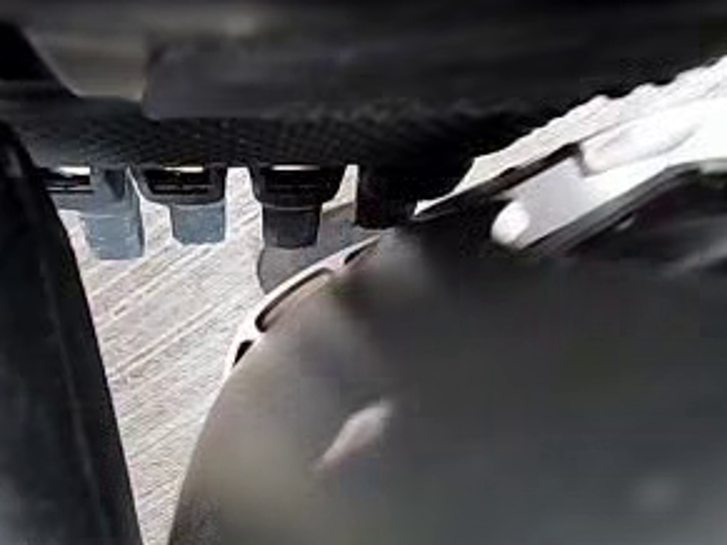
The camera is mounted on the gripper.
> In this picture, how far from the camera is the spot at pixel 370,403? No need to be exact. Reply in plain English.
The camera depth at the spot at pixel 370,403 is 3 inches.
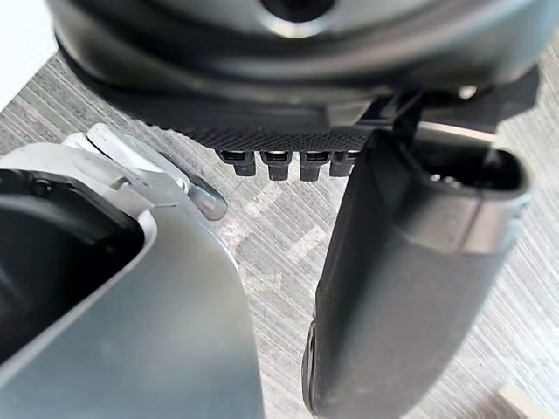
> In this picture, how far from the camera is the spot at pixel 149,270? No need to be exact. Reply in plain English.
The camera depth at the spot at pixel 149,270 is 3 inches.
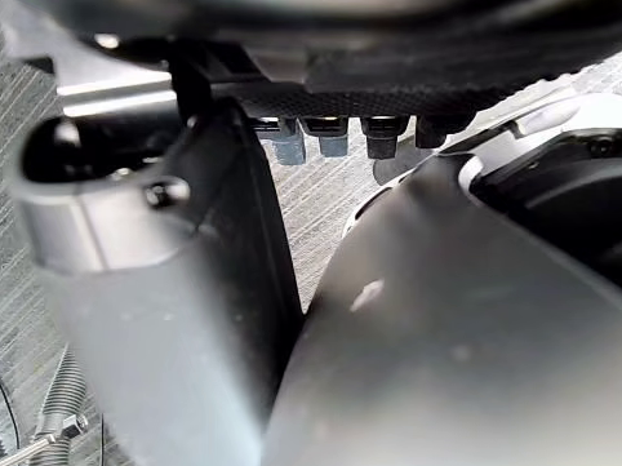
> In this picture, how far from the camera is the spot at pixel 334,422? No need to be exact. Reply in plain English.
The camera depth at the spot at pixel 334,422 is 2 inches.
